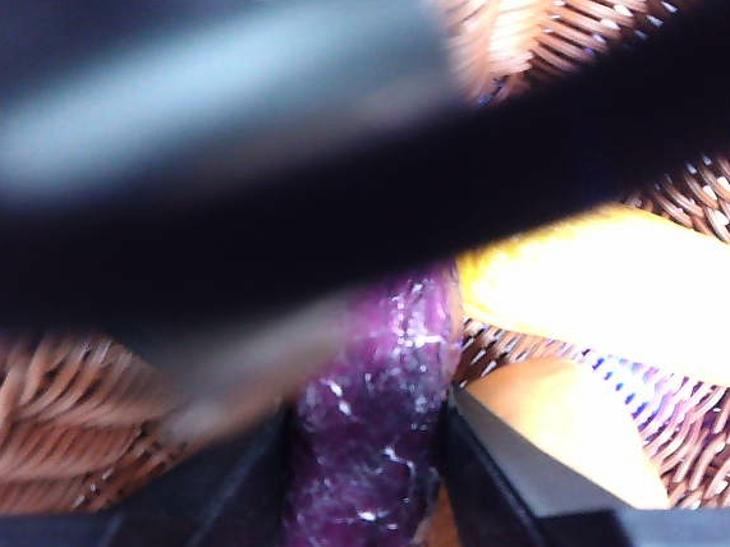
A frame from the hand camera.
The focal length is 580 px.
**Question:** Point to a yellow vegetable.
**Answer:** <614, 288>

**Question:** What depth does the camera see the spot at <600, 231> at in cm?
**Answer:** ~19.3 centimetres

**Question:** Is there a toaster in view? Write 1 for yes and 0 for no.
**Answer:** 0

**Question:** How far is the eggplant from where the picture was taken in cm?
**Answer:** ~10.2 centimetres

